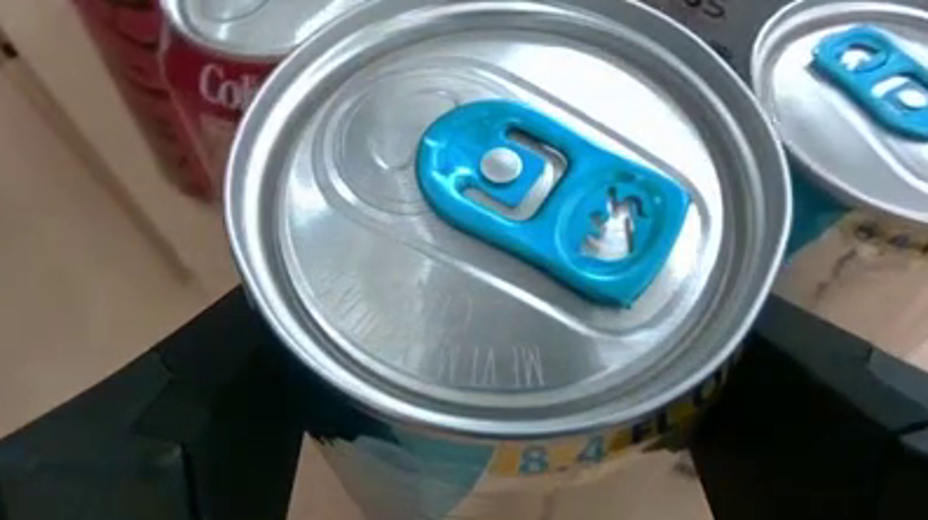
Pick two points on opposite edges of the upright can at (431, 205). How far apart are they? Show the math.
Actual span: about 4.9 cm
Edge pixels: (273, 77), (693, 419)
Span in the image = sqrt((693 - 273)^2 + (419 - 77)^2) = 542 px
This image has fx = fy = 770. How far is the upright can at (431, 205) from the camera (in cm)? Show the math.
Depth = focal length * actual span / span in the image = 770 * 4.9 / 542 = 7.0 cm
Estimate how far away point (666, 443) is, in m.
0.08
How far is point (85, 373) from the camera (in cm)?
28.4
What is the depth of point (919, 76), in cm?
12.3
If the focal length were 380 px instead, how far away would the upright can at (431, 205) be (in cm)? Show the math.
Depth = focal length * actual span / span in the image = 380 * 4.9 / 542 = 3.4 cm
